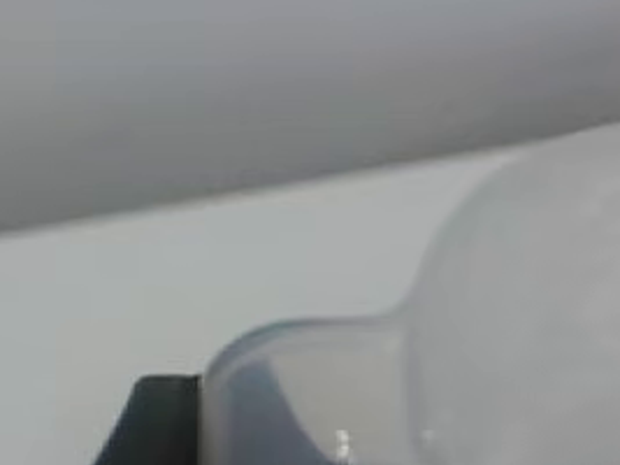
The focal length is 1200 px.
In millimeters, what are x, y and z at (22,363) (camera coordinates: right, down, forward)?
(-85, 39, 350)

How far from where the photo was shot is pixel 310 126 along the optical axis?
22.05 inches

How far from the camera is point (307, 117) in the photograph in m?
0.557

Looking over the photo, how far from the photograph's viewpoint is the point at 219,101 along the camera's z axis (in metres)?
0.534

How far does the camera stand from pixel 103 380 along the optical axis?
348mm

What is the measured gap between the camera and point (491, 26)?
0.557 meters

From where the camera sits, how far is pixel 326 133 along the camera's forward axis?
22.29 inches

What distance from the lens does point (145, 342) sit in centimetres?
36.1

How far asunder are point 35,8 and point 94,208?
0.108 meters

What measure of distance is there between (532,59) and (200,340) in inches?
11.02

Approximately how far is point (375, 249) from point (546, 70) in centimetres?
22.1

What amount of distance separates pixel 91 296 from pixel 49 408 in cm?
4.8

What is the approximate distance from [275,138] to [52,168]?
105 mm

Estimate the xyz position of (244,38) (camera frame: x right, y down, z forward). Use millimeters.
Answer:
(-28, -85, 518)

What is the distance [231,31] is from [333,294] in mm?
173

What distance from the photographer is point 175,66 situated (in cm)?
51.5

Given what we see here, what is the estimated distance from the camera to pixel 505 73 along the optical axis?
0.577 meters

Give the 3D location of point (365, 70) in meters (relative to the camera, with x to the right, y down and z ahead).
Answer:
(0.025, -0.074, 0.550)
